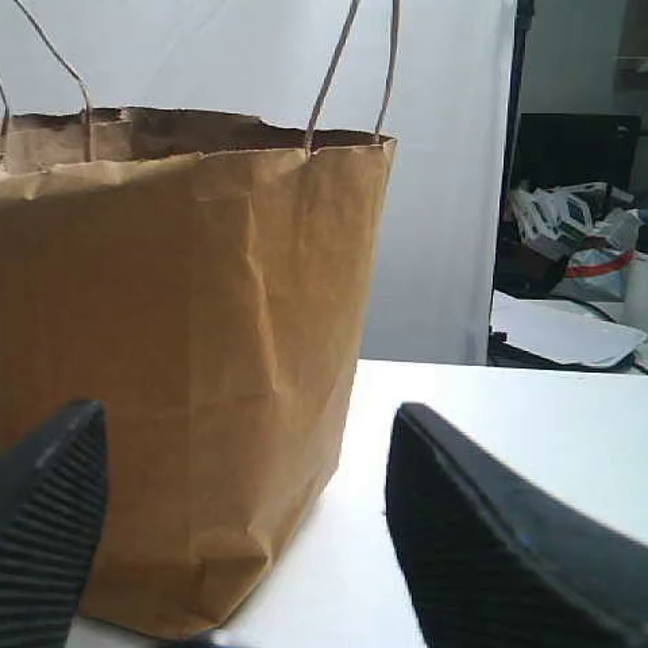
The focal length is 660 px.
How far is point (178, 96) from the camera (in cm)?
89.9
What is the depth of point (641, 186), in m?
3.450
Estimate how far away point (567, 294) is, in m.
2.863
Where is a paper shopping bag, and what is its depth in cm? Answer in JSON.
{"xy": [174, 351], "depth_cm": 29.6}
